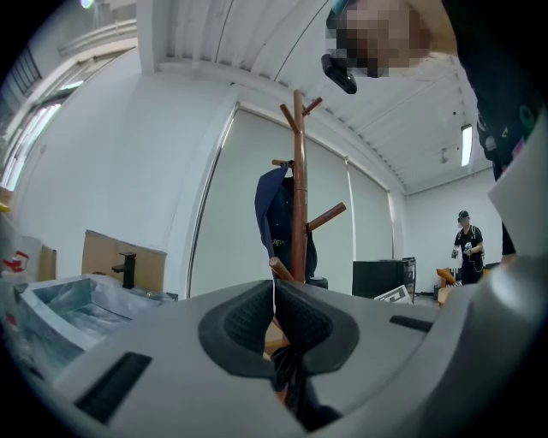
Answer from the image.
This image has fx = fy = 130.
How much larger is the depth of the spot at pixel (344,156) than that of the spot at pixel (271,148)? 56.5 cm
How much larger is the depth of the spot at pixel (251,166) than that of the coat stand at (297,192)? 88.5 cm
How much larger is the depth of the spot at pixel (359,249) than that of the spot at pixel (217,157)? 64.4 cm
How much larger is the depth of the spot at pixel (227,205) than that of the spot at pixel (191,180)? 27.5 cm
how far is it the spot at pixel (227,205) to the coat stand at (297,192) 84.7 cm
